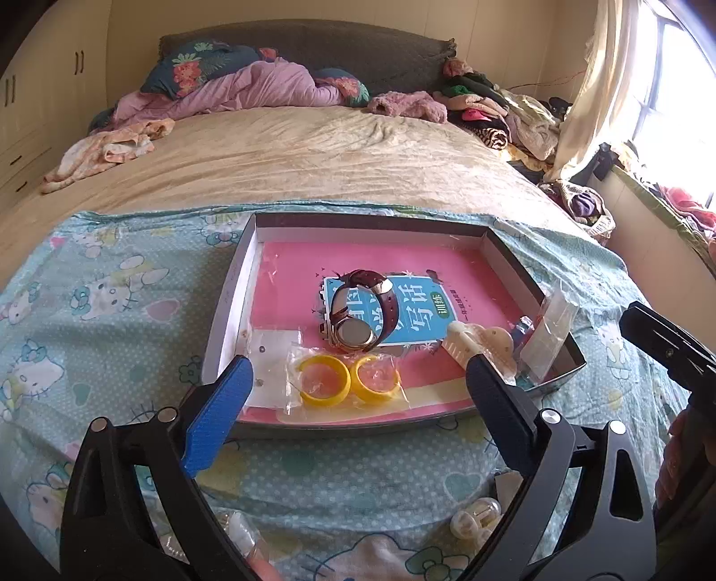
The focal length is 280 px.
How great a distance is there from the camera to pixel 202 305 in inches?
8.61

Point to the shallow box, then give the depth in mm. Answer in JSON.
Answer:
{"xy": [233, 286], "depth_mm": 213}

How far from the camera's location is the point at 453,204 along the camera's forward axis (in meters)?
0.469

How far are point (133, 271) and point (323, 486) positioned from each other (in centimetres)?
28.6

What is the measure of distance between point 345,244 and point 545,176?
170.2 cm

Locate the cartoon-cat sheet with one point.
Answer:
[112,286]

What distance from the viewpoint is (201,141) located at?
620 mm

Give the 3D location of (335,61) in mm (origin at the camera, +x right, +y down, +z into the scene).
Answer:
(-144, -1460, 1365)

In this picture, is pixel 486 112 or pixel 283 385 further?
pixel 486 112

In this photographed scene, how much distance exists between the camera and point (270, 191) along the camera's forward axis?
0.398 metres

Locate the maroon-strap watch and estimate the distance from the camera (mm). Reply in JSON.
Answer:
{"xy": [358, 313], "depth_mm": 241}

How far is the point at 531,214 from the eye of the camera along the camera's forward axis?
1.725ft

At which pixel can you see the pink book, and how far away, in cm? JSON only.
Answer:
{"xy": [287, 268], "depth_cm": 27.6}

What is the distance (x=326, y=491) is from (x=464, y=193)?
22.26 inches

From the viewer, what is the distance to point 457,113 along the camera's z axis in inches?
53.91

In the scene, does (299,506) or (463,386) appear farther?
(463,386)

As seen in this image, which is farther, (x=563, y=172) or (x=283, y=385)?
(x=563, y=172)

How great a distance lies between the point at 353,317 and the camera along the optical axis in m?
0.231

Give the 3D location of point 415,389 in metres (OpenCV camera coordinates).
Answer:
(0.044, 0.079, 0.195)

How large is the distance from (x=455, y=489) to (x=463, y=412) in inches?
2.31

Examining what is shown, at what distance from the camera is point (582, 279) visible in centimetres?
36.4

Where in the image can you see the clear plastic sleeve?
[548,331]
